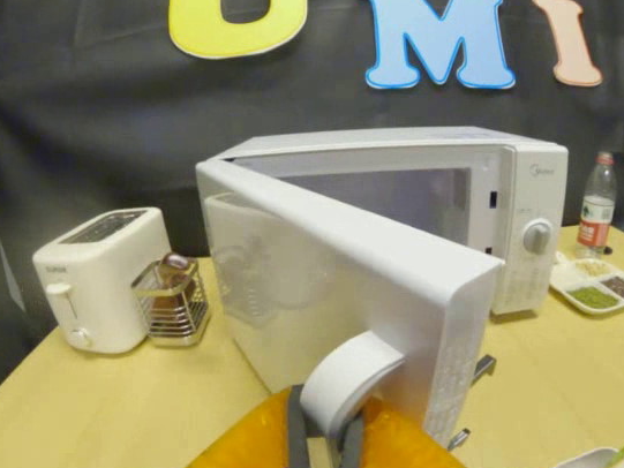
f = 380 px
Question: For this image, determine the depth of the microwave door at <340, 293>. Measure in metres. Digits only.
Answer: 0.152

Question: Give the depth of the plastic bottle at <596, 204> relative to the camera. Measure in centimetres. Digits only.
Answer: 55.0

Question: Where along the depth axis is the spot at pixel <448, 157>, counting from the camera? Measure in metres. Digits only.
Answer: 0.391

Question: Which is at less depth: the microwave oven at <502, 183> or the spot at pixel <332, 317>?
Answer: spot at pixel <332, 317>

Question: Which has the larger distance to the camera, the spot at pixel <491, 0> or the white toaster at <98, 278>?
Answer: spot at pixel <491, 0>

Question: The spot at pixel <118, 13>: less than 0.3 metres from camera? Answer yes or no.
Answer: No

